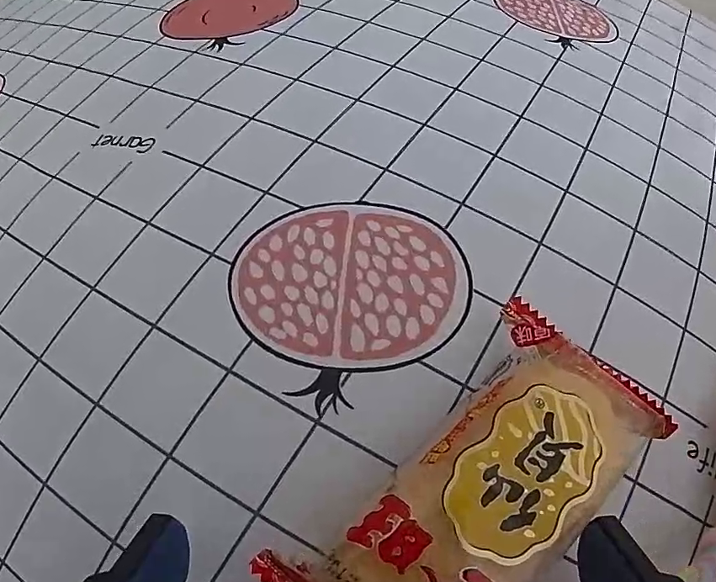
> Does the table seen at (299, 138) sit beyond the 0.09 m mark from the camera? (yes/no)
yes
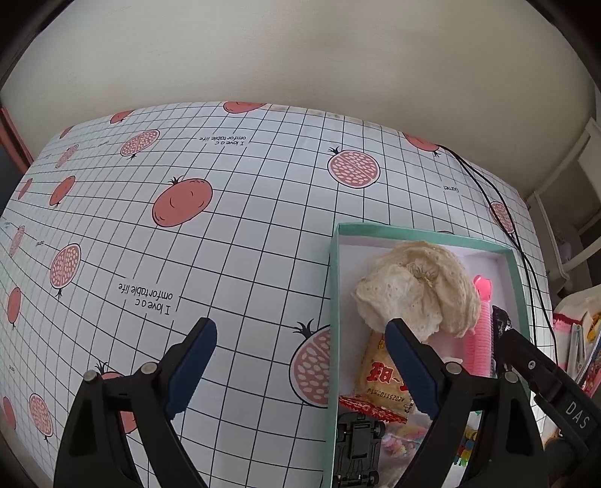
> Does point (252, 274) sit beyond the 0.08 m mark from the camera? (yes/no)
yes
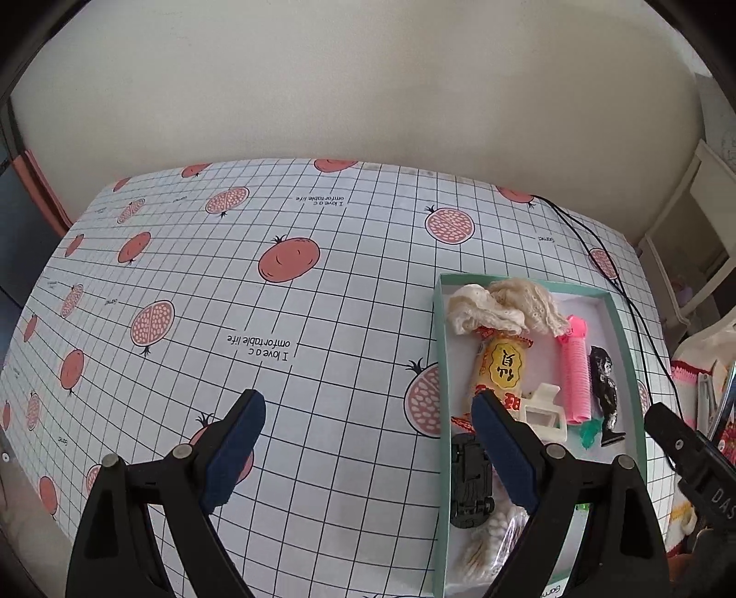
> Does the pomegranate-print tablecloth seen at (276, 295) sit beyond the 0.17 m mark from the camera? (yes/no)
yes
